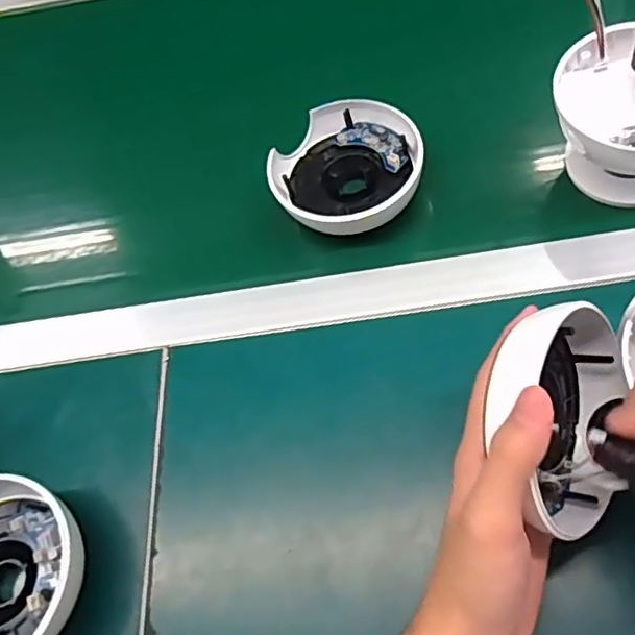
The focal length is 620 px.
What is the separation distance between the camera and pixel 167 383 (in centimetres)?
46.5

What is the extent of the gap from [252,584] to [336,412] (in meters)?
0.115

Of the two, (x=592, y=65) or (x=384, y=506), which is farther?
(x=592, y=65)

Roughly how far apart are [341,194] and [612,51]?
228 mm

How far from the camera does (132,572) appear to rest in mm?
411

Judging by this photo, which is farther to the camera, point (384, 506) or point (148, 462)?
point (148, 462)

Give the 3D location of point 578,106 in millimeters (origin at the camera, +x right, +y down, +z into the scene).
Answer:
(181, -145, 408)

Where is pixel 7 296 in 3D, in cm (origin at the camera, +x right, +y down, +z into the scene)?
(-29.7, -2.0, 66.7)

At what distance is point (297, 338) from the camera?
442 mm

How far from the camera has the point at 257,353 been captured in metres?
0.450

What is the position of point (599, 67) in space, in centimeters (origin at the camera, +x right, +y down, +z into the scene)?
(20.3, -17.9, 42.3)

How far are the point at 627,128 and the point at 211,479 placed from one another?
1.178 ft

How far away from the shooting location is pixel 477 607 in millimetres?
263

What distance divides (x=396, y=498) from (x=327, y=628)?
3.25 inches

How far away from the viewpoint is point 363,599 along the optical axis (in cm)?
36.5

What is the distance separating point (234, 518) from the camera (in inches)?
16.07

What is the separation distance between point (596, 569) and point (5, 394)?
0.421 metres

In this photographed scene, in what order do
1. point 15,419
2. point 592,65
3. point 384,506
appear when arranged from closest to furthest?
point 384,506
point 592,65
point 15,419

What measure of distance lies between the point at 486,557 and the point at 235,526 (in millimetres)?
195

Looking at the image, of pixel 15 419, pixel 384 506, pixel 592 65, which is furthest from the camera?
pixel 15 419

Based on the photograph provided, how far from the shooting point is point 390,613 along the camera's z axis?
35.9 centimetres

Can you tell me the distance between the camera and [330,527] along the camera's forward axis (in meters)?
0.388
